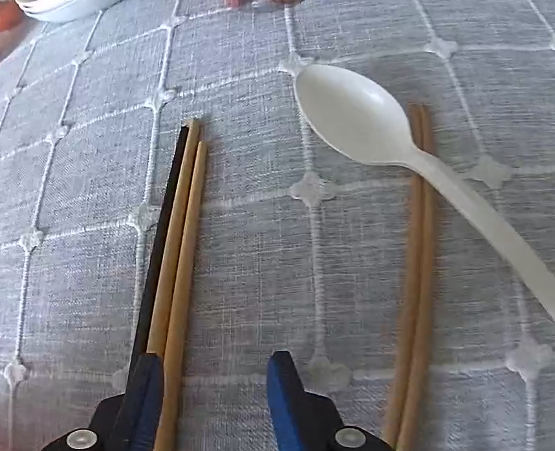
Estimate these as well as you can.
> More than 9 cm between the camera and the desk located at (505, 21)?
yes
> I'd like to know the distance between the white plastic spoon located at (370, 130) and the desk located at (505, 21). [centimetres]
11
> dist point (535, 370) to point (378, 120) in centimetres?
11
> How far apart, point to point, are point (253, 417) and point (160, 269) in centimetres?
7
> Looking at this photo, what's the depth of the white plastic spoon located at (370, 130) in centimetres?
15
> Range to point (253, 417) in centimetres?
12
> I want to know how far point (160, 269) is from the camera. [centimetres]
15
